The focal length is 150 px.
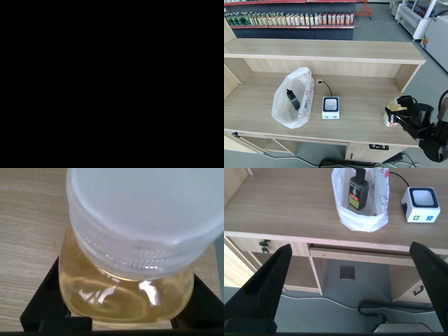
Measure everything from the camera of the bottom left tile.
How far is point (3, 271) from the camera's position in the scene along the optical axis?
194 millimetres

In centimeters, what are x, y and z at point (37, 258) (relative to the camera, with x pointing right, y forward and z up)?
(-10.4, 20.4, -0.9)

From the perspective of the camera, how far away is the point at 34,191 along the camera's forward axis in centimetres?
24.4

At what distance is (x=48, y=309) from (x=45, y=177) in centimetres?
25.9

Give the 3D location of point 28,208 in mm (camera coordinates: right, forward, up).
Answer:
(-132, 232, 69)

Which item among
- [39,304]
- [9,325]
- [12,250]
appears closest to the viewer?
[39,304]

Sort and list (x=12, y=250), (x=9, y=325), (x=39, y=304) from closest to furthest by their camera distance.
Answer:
(x=39, y=304) < (x=9, y=325) < (x=12, y=250)

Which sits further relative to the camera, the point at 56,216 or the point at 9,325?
the point at 56,216

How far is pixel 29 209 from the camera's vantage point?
9.12 inches

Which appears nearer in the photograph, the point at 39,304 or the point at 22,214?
the point at 39,304

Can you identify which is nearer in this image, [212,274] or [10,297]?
[10,297]

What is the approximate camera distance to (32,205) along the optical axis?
0.769 feet

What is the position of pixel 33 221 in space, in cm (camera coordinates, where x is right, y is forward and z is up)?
(-12.0, 22.4, 4.6)

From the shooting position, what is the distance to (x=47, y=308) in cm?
7.0

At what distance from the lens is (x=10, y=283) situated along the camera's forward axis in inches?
7.46

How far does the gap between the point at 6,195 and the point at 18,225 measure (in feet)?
0.207

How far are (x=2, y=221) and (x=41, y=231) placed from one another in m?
0.064

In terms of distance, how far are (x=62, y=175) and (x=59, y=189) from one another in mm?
31

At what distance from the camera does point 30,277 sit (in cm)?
19.4

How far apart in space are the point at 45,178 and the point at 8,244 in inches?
5.16

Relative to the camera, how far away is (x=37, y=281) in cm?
19.4

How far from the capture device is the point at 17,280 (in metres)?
0.192

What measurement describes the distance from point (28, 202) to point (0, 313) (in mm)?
165
